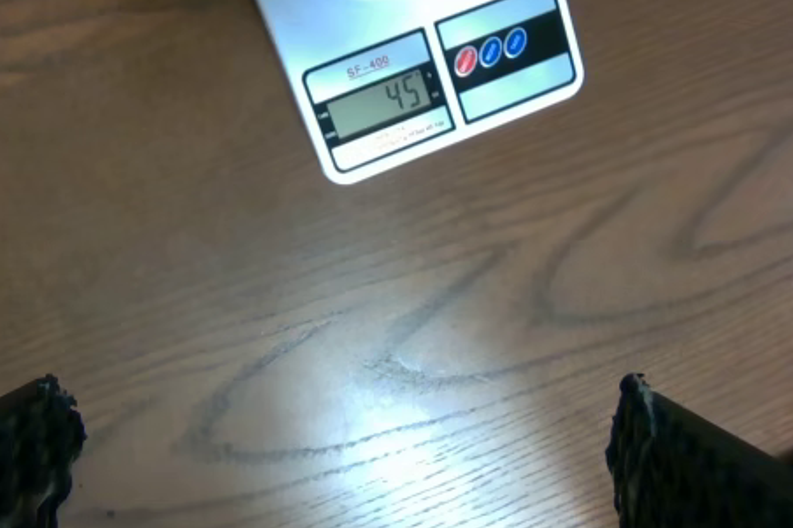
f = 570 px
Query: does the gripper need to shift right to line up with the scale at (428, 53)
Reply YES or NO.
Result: YES
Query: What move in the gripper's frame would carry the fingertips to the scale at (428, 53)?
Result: right 4.0 cm, up 2.0 cm and forward 22.8 cm
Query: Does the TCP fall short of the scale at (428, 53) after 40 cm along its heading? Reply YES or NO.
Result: NO
